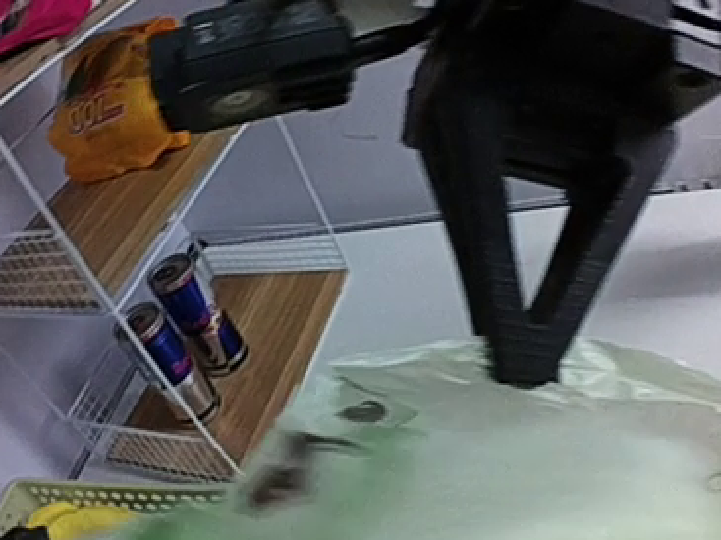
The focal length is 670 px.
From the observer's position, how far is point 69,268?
19.45 inches

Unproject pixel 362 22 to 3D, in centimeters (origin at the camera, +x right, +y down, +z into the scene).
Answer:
(0.1, -6.5, 16.7)

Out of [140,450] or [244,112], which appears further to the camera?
[140,450]

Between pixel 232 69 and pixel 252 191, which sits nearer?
pixel 232 69

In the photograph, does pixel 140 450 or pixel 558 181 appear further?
pixel 140 450

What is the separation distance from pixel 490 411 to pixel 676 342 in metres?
0.482

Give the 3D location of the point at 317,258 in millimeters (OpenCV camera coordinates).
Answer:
(-53, -15, 824)

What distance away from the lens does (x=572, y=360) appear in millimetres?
174

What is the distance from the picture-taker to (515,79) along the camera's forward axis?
160mm

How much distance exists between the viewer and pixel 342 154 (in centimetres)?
83.2

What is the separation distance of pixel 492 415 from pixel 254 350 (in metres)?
0.592

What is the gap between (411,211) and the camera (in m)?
0.859

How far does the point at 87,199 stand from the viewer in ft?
1.927

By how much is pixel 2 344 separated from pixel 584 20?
665mm

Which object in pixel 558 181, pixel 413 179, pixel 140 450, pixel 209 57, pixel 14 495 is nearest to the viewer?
pixel 209 57

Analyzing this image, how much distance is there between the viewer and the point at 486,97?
0.522 feet

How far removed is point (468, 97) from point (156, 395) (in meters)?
0.645

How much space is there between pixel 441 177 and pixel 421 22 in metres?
0.041

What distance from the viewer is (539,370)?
0.168 m

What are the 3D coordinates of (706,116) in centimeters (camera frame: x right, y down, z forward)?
(40.3, -17.1, 69.2)

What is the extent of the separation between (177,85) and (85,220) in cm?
44.2

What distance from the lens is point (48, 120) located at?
696mm

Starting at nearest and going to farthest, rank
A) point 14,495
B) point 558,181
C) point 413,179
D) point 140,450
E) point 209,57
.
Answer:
point 209,57 < point 558,181 < point 14,495 < point 140,450 < point 413,179
